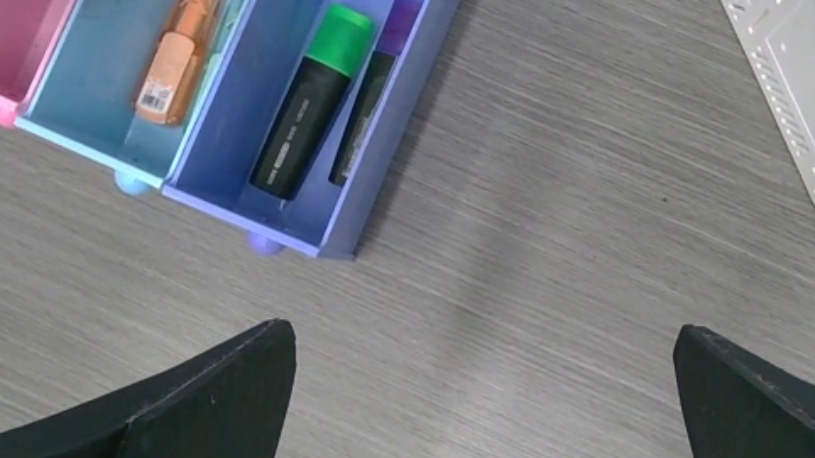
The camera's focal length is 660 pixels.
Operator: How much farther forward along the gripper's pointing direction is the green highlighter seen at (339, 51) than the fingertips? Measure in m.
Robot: 0.220 metres
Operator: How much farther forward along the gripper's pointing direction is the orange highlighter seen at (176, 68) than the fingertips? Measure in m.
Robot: 0.219 metres
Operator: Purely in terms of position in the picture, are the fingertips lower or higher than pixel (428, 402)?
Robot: higher
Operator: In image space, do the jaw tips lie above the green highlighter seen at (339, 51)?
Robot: no
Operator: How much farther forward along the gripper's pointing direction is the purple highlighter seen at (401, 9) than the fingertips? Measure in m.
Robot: 0.242 metres
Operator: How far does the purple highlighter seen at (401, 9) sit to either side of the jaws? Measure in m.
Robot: left 0.047 metres
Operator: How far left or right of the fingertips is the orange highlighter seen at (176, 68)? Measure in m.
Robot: left 0.167 metres
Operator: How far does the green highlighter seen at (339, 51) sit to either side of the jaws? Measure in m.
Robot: left 0.078 metres
